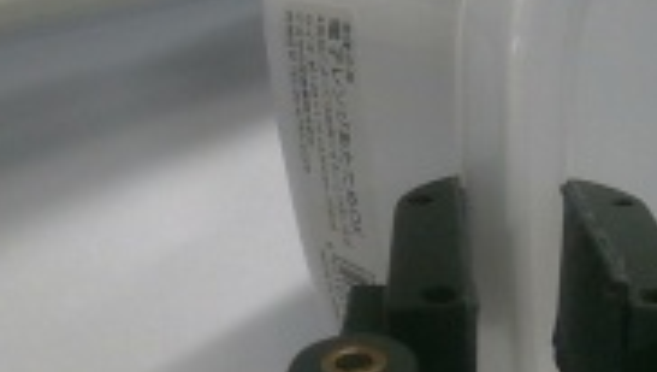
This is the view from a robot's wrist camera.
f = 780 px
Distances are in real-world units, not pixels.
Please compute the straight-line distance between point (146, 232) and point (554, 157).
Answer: 12.0 centimetres.
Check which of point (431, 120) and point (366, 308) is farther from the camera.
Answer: Point (431, 120).
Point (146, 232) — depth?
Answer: 20.1 centimetres.
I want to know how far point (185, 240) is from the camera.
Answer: 20.3 centimetres.
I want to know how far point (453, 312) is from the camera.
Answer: 8.0 centimetres.
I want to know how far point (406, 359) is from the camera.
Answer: 7.5 centimetres.
